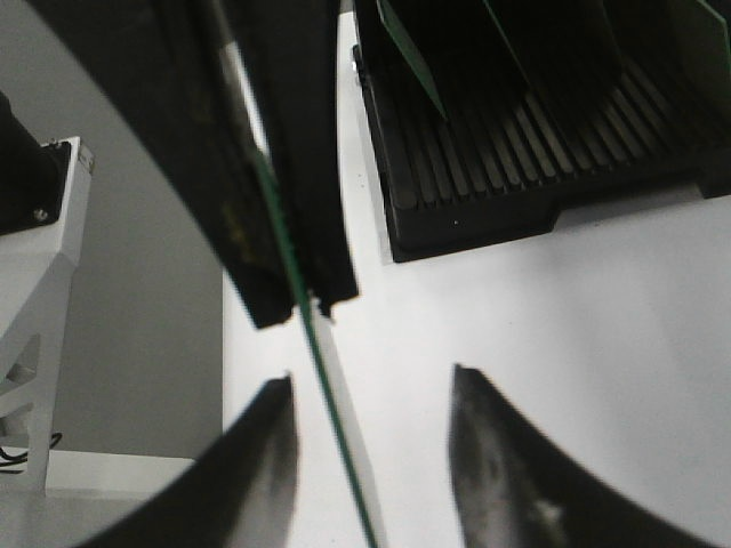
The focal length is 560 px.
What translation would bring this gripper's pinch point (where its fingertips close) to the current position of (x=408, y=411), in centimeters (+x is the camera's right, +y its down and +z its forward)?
(2.0, 4.3, 16.5)

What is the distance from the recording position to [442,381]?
0.941 feet

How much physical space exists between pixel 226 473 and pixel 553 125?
299 millimetres

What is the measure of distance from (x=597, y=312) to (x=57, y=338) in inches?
14.44

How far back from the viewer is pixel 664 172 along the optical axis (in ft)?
1.010

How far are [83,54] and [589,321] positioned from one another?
0.897 feet

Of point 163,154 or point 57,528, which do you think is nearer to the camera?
point 163,154

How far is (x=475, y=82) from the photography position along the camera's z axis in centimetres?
36.6

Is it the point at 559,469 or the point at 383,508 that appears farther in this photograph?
the point at 383,508

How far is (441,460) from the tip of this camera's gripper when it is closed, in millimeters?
165

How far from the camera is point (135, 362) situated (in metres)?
1.200

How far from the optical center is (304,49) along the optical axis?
2.95 inches

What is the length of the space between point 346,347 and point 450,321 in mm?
58

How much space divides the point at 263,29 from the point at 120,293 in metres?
1.347

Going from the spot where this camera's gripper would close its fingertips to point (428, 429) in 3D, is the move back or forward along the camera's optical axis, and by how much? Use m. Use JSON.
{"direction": "forward", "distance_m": 0.158}

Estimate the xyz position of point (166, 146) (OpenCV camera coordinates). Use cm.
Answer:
(-2.7, -1.6, 7.7)

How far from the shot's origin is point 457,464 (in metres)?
0.108

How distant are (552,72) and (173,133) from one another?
0.330 metres

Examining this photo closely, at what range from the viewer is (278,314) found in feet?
0.294

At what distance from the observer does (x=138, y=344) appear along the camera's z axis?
1227mm

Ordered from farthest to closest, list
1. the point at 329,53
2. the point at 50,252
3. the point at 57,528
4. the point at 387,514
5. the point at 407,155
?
the point at 57,528
the point at 50,252
the point at 407,155
the point at 387,514
the point at 329,53

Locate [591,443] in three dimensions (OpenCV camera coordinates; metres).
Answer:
(0.105, 0.084, 0.260)

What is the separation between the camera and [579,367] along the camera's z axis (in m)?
0.280

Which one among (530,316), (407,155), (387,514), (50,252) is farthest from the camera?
(50,252)

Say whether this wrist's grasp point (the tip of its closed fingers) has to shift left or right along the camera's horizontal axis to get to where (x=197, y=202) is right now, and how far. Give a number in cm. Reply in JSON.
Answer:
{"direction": "left", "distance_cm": 2.7}

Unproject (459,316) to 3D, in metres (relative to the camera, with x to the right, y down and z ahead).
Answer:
(0.053, 0.030, 0.305)

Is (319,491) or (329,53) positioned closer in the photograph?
(329,53)
